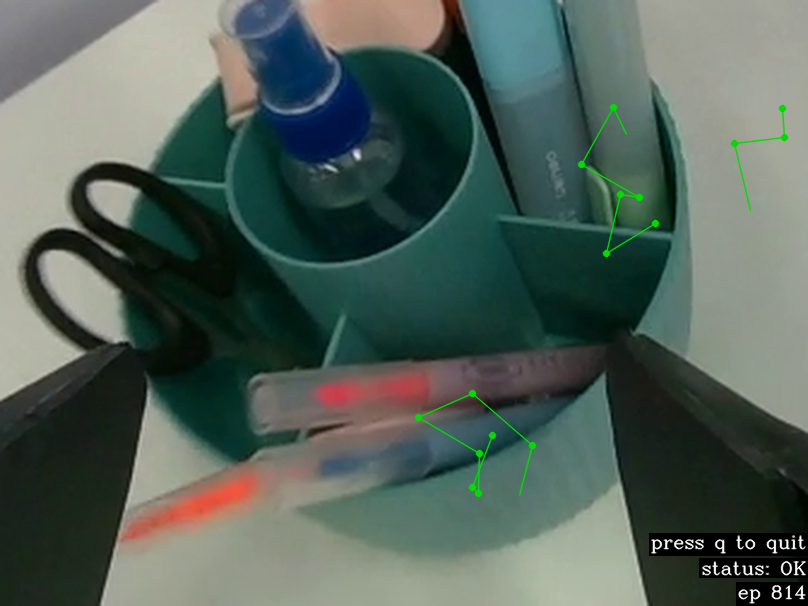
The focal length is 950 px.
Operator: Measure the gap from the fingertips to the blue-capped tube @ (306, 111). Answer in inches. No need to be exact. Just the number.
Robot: 3
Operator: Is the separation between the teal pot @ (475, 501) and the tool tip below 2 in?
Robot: No
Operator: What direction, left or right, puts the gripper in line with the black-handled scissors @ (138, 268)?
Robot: left
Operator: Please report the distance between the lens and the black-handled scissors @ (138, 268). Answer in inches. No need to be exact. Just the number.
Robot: 9
